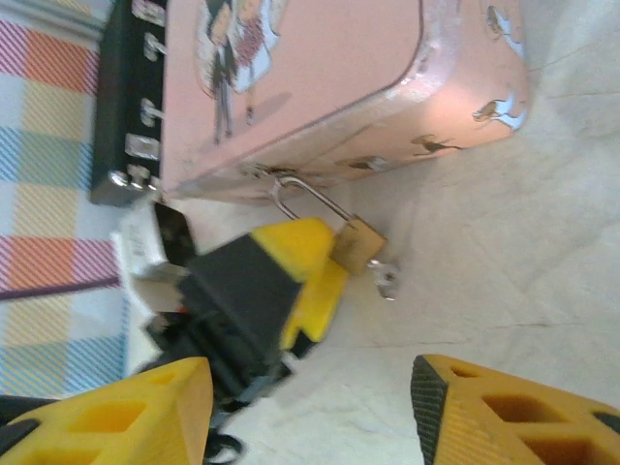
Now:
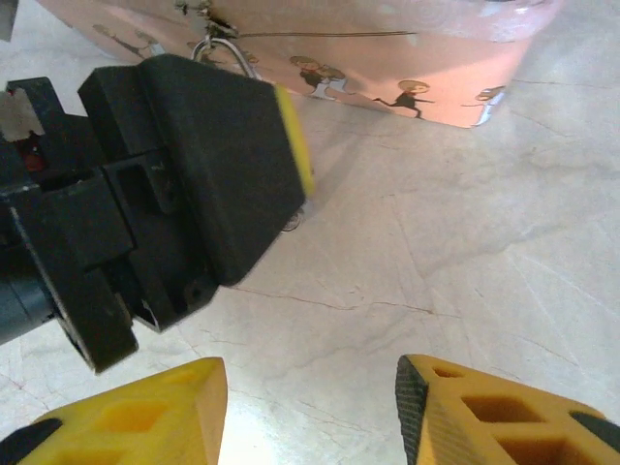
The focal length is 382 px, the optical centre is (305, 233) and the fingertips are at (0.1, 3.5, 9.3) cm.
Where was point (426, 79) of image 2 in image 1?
[423, 133]
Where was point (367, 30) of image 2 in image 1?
[347, 136]
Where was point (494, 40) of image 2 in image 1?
[420, 101]
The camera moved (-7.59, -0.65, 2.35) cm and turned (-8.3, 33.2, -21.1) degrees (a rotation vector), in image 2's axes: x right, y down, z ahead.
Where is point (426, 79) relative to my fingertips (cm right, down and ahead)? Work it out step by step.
In image 1: (423, 133)
Lens distortion: small
With the camera's turn undone = (423, 133) rotated by (8.3, -33.2, 21.1) degrees = (240, 85)
Parallax in x = 240 − 426 = -186 px
Pixels from centre = 240 − 305 = -65 px
Depth = (focal length × move right − pixels from centre × move ahead) ÷ parallax = (382 × (-7.59) − (-65) × 2.35) ÷ (-186) = (-2899.38 − (-152.75)) ÷ (-186) = -2746.63 ÷ (-186) = 14.8 cm
Right of the camera = (x − centre x) × depth ÷ focal length = (426 − 305) × 14.8 ÷ 382 = 4.7 cm
Down from the camera = (y − centre y) × depth ÷ focal length = (79 − 233) × 14.8 ÷ 382 = -6.0 cm
From the fingertips = (right, down, depth) − fingertips = (4.7, -6.0, 14.8) − (0.1, 3.5, 9.3) = (4.6, -9.5, 5.5) cm
Between the fingers? no
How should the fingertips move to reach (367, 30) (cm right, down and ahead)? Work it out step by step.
In image 1: (347, 136)
Lens distortion: small
With the camera's turn undone = (347, 136) rotated by (8.3, -33.2, 21.1) degrees = (164, 44)
Parallax in x = 164 − 367 = -203 px
Pixels from centre = 164 − 305 = -141 px
Depth = (focal length × move right − pixels from centre × move ahead) ÷ parallax = (382 × (-7.59) − (-141) × 2.35) ÷ (-203) = (-2899.38 − (-331.35)) ÷ (-203) = -2568.03 ÷ (-203) = 12.7 cm
Right of the camera = (x − centre x) × depth ÷ focal length = (367 − 305) × 12.7 ÷ 382 = 2.1 cm
Down from the camera = (y − centre y) × depth ÷ focal length = (30 − 233) × 12.7 ÷ 382 = -6.7 cm
From the fingertips = (right, down, depth) − fingertips = (2.1, -6.7, 12.7) − (0.1, 3.5, 9.3) = (2.0, -10.2, 3.4) cm
Between the fingers? no
